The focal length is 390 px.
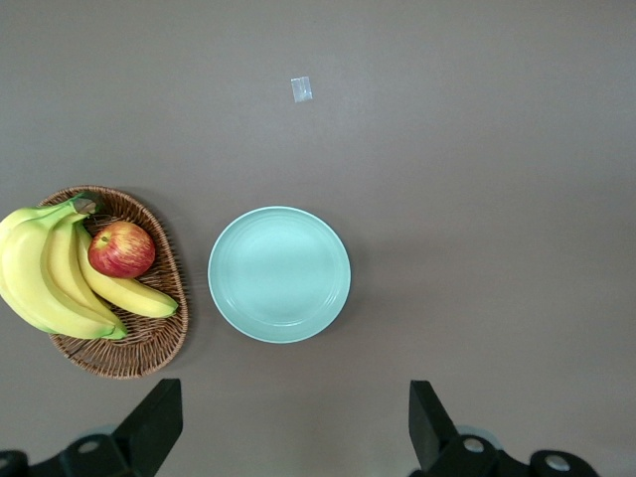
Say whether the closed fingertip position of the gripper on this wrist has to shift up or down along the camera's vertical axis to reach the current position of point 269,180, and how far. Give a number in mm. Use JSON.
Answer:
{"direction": "up", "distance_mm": 149}

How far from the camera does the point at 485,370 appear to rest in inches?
23.27

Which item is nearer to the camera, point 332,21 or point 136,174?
point 332,21

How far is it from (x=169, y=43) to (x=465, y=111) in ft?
1.32

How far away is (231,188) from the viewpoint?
0.54 metres

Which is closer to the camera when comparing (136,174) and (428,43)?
(428,43)

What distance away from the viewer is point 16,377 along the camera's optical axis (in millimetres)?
593

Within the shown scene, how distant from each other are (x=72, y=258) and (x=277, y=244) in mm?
264

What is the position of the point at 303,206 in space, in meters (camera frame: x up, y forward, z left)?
(0.051, 0.543, 0.025)

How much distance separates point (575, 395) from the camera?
23.58 inches

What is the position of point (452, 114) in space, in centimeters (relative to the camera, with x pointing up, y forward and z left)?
(17.3, 51.8, -17.8)

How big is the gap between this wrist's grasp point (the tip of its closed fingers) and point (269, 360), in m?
0.45

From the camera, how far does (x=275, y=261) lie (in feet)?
1.82

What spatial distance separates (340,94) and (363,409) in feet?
1.55

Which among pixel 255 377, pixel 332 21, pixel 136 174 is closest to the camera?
pixel 332 21

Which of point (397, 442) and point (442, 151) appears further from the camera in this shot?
point (397, 442)

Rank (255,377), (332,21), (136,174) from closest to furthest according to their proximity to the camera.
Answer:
(332,21), (136,174), (255,377)

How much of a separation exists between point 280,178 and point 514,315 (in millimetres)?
401

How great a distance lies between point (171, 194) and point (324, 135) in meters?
0.23

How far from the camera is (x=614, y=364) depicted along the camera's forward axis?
0.59m

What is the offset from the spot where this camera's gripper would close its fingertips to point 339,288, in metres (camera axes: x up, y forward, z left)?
(-0.003, 0.384, -0.036)

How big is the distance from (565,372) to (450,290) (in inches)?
9.08

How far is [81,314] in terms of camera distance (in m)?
0.47

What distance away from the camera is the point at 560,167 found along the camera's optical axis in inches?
20.94

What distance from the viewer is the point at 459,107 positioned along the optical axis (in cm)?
51.6

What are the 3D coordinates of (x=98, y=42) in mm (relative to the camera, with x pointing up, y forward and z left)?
(263, 499, 291)

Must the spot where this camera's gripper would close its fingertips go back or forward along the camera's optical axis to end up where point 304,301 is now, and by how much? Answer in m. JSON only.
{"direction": "forward", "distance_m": 0.399}
